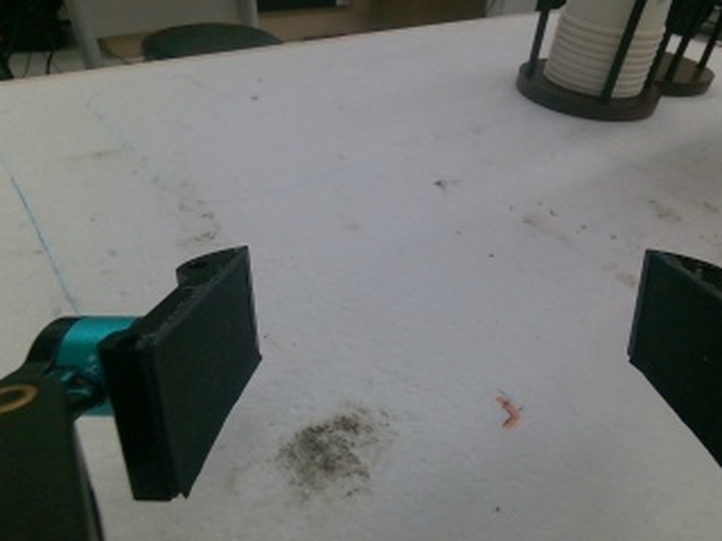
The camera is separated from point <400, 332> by 17.4cm.
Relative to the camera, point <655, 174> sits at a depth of 27.9cm.
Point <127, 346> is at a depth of 6.6cm.
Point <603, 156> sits 29.4cm from the camera.
